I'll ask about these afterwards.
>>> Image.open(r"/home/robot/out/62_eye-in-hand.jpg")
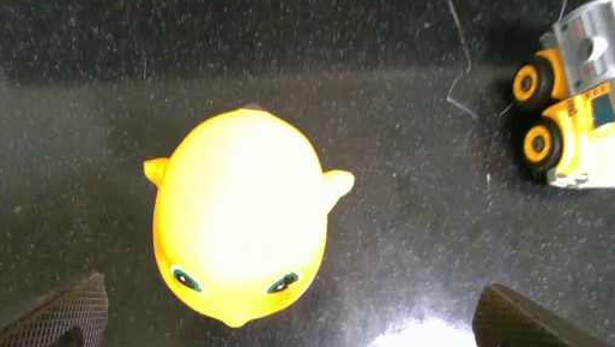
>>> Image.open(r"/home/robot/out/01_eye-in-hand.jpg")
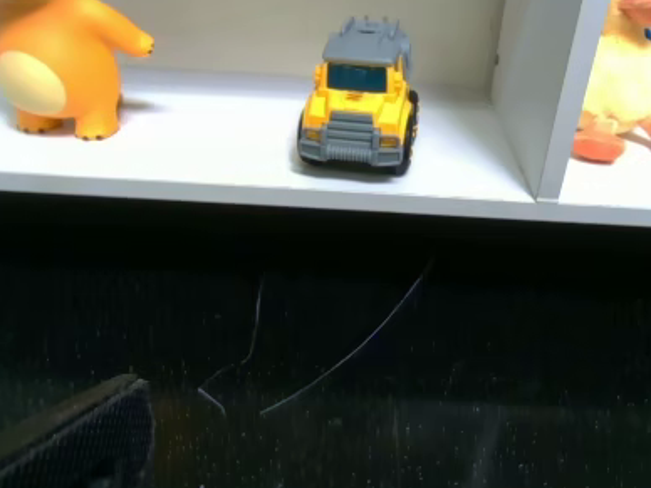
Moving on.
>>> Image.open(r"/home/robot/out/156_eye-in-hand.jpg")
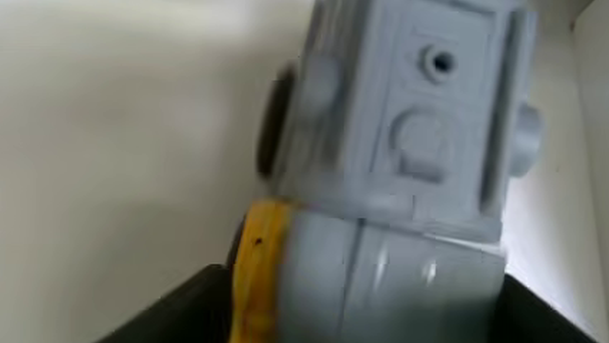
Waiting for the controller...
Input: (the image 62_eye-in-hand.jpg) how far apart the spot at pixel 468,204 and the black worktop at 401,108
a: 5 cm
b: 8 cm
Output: b
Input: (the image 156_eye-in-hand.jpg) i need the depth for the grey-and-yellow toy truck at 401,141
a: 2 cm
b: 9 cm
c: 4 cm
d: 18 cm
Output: b
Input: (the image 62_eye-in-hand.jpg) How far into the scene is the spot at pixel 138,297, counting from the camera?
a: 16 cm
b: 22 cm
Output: b
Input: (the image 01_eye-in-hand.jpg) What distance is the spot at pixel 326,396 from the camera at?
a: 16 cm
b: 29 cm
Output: b
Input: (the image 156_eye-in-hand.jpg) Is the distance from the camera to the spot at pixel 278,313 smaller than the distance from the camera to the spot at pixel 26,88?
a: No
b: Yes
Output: b
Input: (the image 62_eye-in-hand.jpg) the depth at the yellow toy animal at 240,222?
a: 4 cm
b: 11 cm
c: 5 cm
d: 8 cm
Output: b
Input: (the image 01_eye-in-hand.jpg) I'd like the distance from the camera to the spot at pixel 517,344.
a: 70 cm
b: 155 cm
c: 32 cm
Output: c
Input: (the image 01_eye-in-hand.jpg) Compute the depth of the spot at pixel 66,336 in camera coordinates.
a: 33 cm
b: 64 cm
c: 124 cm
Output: a
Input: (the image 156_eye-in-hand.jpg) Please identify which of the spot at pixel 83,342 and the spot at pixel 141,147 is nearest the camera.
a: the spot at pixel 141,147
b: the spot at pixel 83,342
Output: b
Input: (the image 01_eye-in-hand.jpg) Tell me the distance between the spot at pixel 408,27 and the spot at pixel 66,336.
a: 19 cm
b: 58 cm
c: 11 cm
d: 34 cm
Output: d
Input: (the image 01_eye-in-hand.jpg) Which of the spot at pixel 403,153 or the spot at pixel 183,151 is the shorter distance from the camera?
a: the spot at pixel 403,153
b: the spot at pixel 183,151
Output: a
